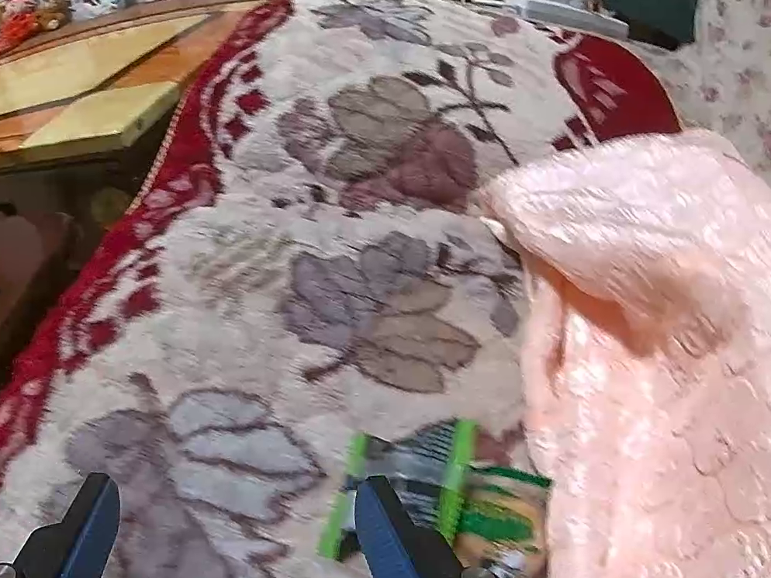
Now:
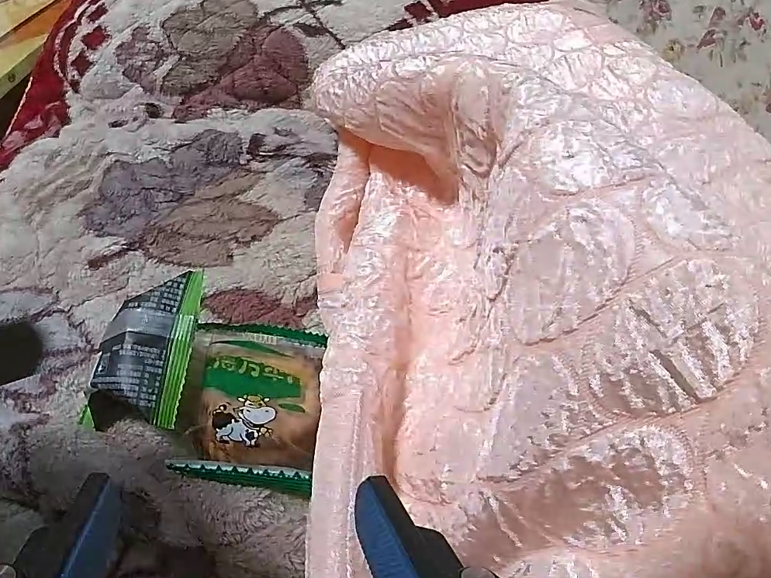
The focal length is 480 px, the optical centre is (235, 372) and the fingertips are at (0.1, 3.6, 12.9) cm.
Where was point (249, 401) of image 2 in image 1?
[502, 545]
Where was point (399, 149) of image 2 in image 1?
[603, 299]
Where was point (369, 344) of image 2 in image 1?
[594, 496]
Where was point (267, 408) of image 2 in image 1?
[516, 551]
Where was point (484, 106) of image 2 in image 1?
[720, 309]
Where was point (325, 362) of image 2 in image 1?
[553, 507]
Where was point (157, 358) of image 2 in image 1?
[433, 507]
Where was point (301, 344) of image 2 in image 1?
[527, 486]
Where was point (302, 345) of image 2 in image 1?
[528, 487]
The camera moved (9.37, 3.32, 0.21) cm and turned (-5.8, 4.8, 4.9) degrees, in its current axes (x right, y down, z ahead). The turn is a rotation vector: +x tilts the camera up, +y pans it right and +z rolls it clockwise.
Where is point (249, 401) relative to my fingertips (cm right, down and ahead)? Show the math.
Match in image 1: (502, 545)
Lens distortion: too large to triangulate
Depth ≈ 17.5 cm
Right of the camera = (x - centre x) * depth / focal length = (249 - 235) * 17.5 / 480 = 0.5 cm
Down from the camera = (y - centre y) * depth / focal length = (401 - 372) * 17.5 / 480 = 1.1 cm
From the fingertips = (right, down, depth) - fingertips = (0.5, 1.1, 17.5) - (0.1, 3.6, 12.9) = (0.4, -2.5, 4.6) cm
If I closed now, would that point be between the fingertips? no
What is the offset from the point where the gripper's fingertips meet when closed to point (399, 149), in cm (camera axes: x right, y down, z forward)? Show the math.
Match in image 1: (603, 299)
Lens distortion: too large to triangulate
Depth ≈ 19.8 cm
Right of the camera ≈ 7.7 cm
Down from the camera ≈ -10.5 cm
From the fingertips = (right, down, depth) - fingertips = (7.7, -10.5, 19.8) - (0.1, 3.6, 12.9) = (7.6, -14.1, 6.9) cm
If I closed now, would that point be between the fingertips? no
